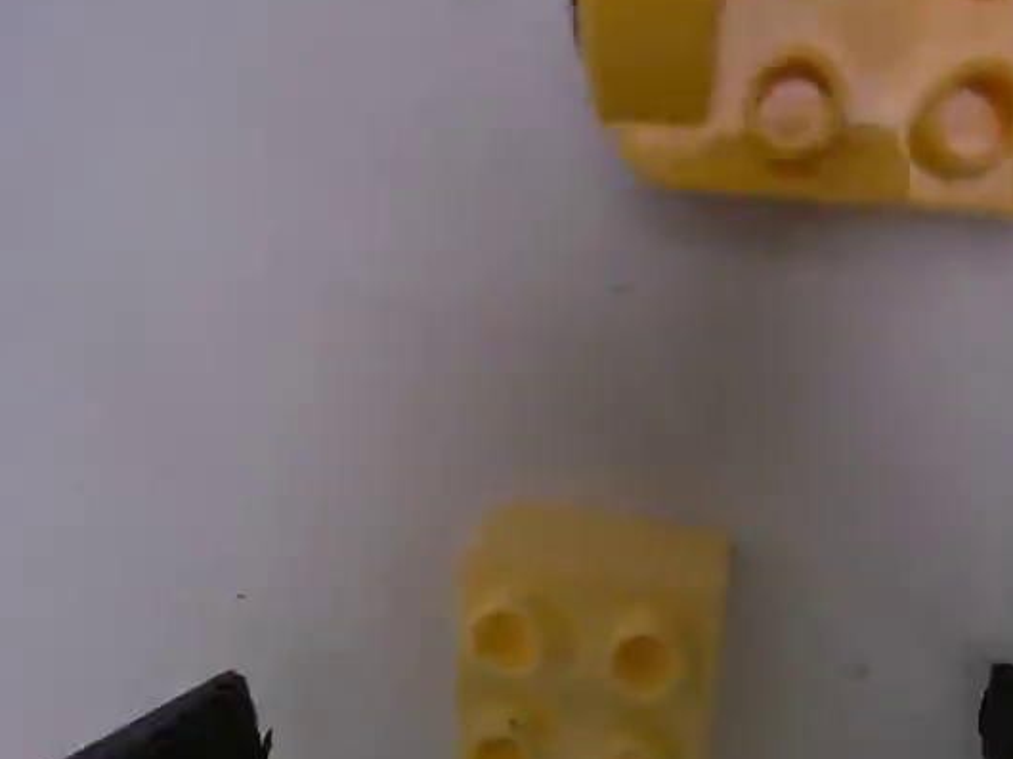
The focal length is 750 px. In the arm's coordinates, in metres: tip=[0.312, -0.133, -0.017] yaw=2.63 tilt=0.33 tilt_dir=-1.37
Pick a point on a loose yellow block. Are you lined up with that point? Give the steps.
Loose yellow block: pixel (595, 714)
Going straight down, the gripper lands at: (624, 712)
Offset right in the image ~ -0.002 m
Offset up in the image ~ 0.003 m
Image right, in the arm's axes = (cos(yaw), sin(yaw)) = (cos(2.63), sin(2.63)) = (-0.872, 0.490)
Image up, in the arm's axes = (-sin(yaw), cos(yaw)) = (-0.490, -0.872)
Move = offset right * image right + offset up * image up = -0.002 * (-0.872, 0.490) + 0.003 * (-0.490, -0.872) = (0.000, -0.004) m
Target = tip + move = (0.312, -0.133) + (0.000, -0.004) = (0.312, -0.137) m
Distance to move = sqrt(0.000**2 + (-0.004)**2) = 0.004 m
Lined up (within 0.02 m)? 0.004 < 0.02, so yes
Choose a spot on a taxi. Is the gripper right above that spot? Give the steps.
Taxi: pixel (874, 165)
Going straight down, the gripper lands at: (624, 712)
Offset right in the image ~ 0.026 m
Offset up in the image ~ 0.064 m
Image right, in the arm's axes = (cos(yaw), sin(yaw)) = (cos(2.63), sin(2.63)) = (-0.872, 0.490)
Image up, in the arm's axes = (-sin(yaw), cos(yaw)) = (-0.490, -0.872)
Move = offset right * image right + offset up * image up = 0.026 * (-0.872, 0.490) + 0.064 * (-0.490, -0.872) = (-0.054, -0.043) m
Target = tip + move = (0.312, -0.133) + (-0.054, -0.043) = (0.258, -0.176) m
Distance to move = sqrt((-0.054)**2 + (-0.043)**2) = 0.069 m
Lined up (within 0.02 m)? 0.069 >= 0.02, so no
